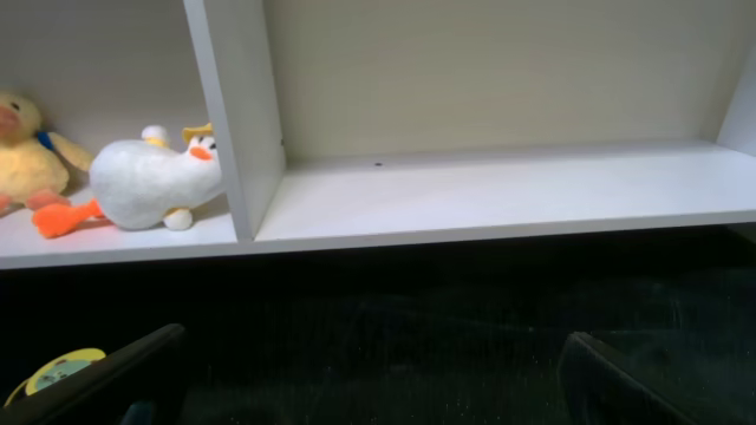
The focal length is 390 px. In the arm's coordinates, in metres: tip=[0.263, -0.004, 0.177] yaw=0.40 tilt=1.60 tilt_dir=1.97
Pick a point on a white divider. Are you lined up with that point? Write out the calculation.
White divider: pixel (236, 118)
Spot straight below the gripper: below the picture
Gap right in the picture ≈ -0.111 m
Gap up in the picture ≈ 0.218 m
Picture right, in the arm's axes = (cos(yaw), sin(yaw)) = (cos(0.40), sin(0.40)) = (0.921, 0.389)
Picture up, in the arm's axes = (-sin(yaw), cos(yaw)) = (-0.389, 0.921)
Move = gap right * picture right + gap up * picture up = -0.111 * (0.921, 0.389) + 0.218 * (-0.389, 0.921) = (-0.187, 0.158) m
Target = tip + move = (0.263, -0.004) + (-0.187, 0.158) = (0.076, 0.154) m
Length of the move = sqrt((-0.187)^2 + 0.158^2) = 0.245 m
Lined up (within 0.02 m)? 0.245 >= 0.02, so no
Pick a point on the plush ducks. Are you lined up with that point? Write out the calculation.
Plush ducks: pixel (149, 183)
Spot straight below the gripper: below the picture
Gap right in the picture ≈ -0.194 m
Gap up in the picture ≈ 0.214 m
Picture right, in the arm's axes = (cos(yaw), sin(yaw)) = (cos(0.40), sin(0.40)) = (0.921, 0.389)
Picture up, in the arm's axes = (-sin(yaw), cos(yaw)) = (-0.389, 0.921)
Move = gap right * picture right + gap up * picture up = -0.194 * (0.921, 0.389) + 0.214 * (-0.389, 0.921) = (-0.262, 0.122) m
Target = tip + move = (0.263, -0.004) + (-0.262, 0.122) = (0.001, 0.118) m
Length of the move = sqrt((-0.262)^2 + 0.122^2) = 0.289 m
Lined up (within 0.02 m)? 0.289 >= 0.02, so no
